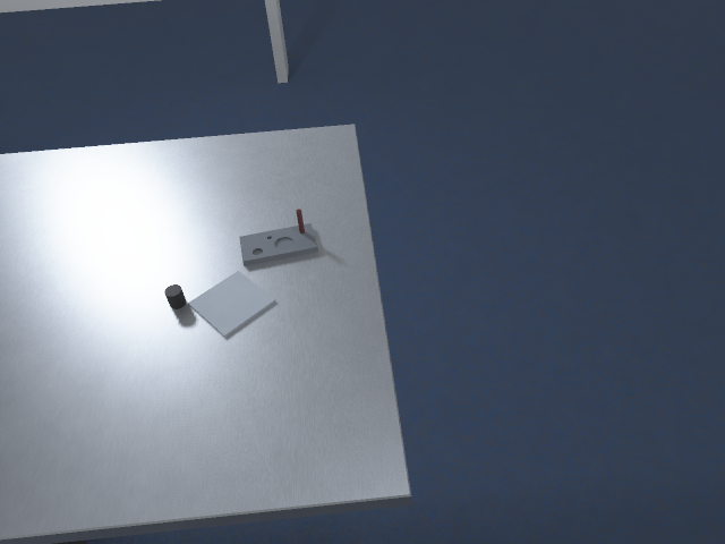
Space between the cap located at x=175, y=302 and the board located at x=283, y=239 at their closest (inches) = 4
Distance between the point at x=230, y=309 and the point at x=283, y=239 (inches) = 7
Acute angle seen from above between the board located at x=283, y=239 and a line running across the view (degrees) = 14
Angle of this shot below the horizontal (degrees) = 44
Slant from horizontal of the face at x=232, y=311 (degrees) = 0
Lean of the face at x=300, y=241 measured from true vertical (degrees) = 90
